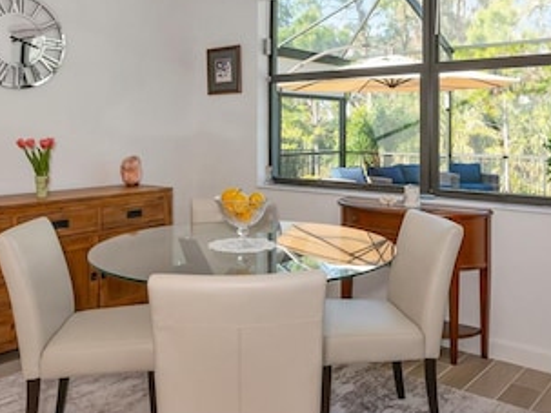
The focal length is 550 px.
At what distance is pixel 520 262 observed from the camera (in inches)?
117

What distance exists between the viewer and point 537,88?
9.69 ft

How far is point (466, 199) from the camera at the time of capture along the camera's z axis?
324 centimetres

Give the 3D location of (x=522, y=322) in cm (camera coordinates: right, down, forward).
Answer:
(135, 62, 299)

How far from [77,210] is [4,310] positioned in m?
0.65

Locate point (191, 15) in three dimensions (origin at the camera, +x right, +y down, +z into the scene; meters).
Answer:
(-0.68, -1.58, 4.48)

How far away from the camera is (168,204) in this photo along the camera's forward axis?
3.89 meters

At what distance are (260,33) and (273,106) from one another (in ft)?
1.83

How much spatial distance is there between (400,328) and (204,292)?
1.00 m

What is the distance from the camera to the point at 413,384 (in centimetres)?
276

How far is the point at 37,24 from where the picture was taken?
3586 mm

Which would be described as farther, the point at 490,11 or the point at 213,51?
the point at 213,51

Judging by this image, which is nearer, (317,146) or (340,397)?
(340,397)

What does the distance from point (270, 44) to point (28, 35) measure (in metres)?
1.65

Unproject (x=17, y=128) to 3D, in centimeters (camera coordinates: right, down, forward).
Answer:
(-162, -51, 357)

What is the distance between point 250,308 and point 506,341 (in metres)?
2.11

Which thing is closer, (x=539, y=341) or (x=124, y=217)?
(x=539, y=341)

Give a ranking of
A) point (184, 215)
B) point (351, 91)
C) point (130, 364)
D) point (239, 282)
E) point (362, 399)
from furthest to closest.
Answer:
point (184, 215) → point (351, 91) → point (362, 399) → point (130, 364) → point (239, 282)

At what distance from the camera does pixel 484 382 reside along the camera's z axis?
2.79 meters

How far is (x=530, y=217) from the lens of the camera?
2.92 meters

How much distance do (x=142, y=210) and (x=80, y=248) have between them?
489mm

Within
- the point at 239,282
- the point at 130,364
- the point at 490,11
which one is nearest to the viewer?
the point at 239,282

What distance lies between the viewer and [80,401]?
268cm
